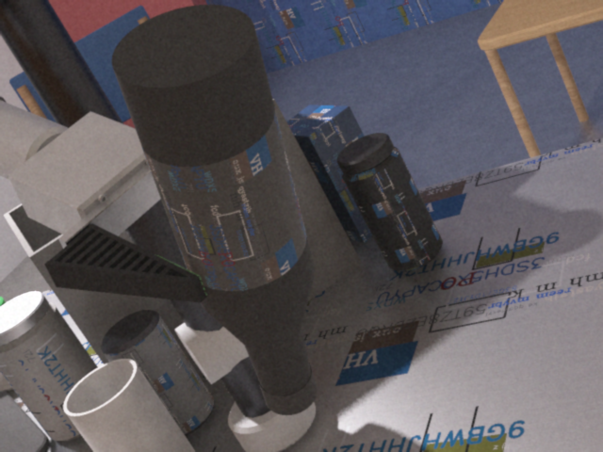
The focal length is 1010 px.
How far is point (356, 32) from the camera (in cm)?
454.6
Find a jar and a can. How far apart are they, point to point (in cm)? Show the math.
Jar: pixel (389, 201), depth ~ 104.4 cm
Can: pixel (161, 366), depth ~ 98.5 cm
Offset in the image plane ~ 27.9 cm
Depth offset = 104.4 - 98.5 = 5.9 cm
Distance = sqrt(offset in the image plane**2 + depth offset**2) = sqrt(27.9**2 + 5.9**2) = 28.5 cm
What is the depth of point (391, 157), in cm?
103.9
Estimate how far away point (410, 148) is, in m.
3.319
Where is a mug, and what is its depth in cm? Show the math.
Location: (122, 414)
Opposite edges: (90, 447), (159, 400)
Apparent size = sqrt((159 - 90)**2 + (447 - 400)**2) = 83 px
True size ~ 7.5 cm
Distance from the camera = focal length * true size / apparent size = 1010 * 7.5 / 83 = 91.3 cm
